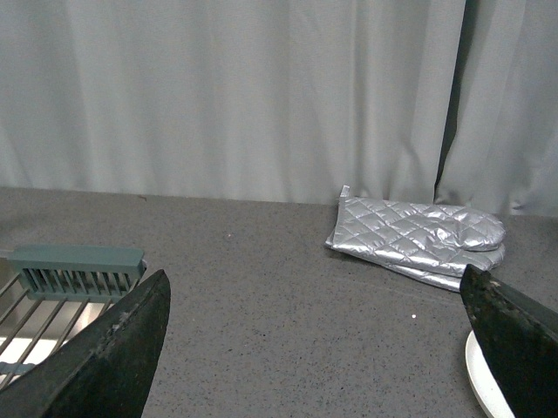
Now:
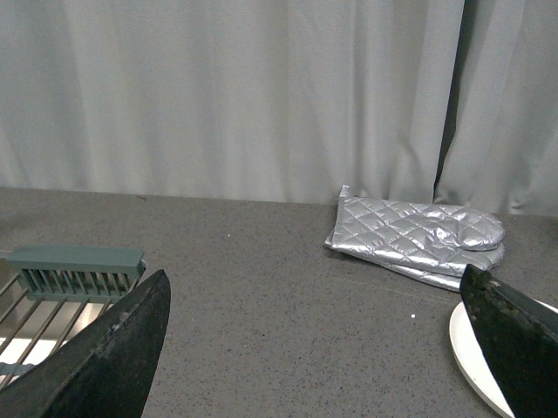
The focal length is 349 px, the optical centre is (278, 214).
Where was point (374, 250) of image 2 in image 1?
[375, 250]
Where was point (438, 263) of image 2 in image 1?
[439, 263]
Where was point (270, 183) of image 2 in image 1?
[271, 183]
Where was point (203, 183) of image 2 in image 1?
[204, 183]
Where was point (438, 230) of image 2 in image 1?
[439, 230]
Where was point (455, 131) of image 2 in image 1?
[456, 131]
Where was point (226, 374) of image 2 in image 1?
[227, 373]
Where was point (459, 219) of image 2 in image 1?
[459, 219]
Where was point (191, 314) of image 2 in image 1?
[192, 314]
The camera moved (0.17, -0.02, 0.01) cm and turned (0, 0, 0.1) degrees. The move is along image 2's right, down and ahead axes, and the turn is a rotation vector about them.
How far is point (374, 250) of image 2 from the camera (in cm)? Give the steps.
Match in image 1: (375, 250)
Lens distortion: small
With the camera's turn undone = (375, 250) rotated by (0, 0, -0.1) degrees = (375, 250)
Parallax in x = 375 - 374 = 1 px, too small to triangulate
Depth by eye: about 50.1 cm
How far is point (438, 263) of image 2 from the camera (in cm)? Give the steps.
Match in image 1: (439, 263)
Lens distortion: small
With the camera's turn undone = (439, 263) rotated by (0, 0, -0.1) degrees = (439, 263)
Parallax in x = 439 - 438 = 1 px, too small to triangulate
Depth by eye: about 48.4 cm
